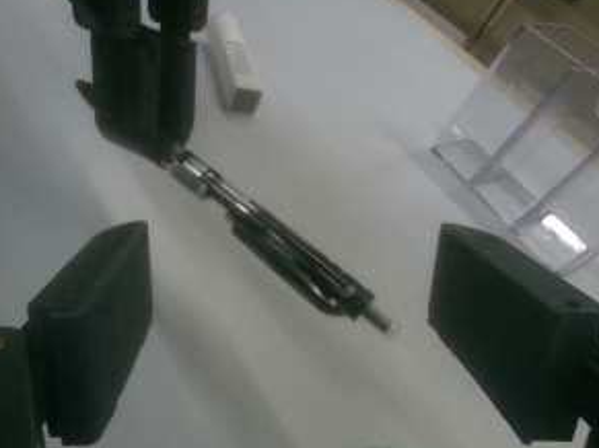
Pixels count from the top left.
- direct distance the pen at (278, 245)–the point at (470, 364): 69 mm.
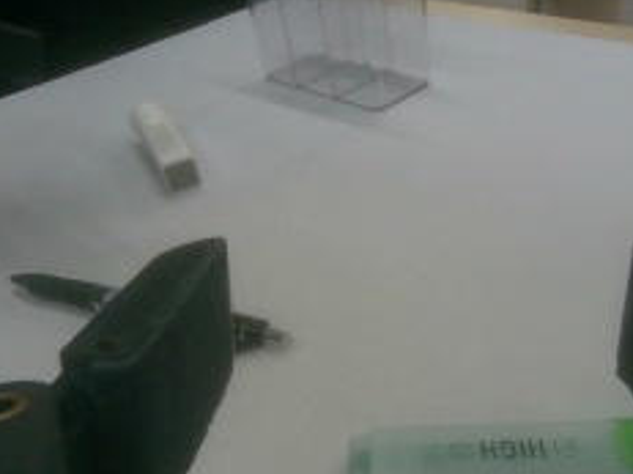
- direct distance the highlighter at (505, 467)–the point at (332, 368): 79 mm.
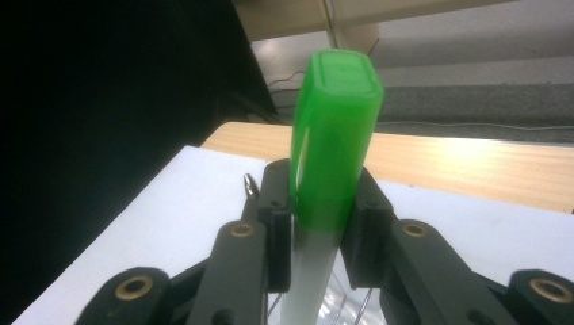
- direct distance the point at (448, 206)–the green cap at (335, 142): 256 mm.
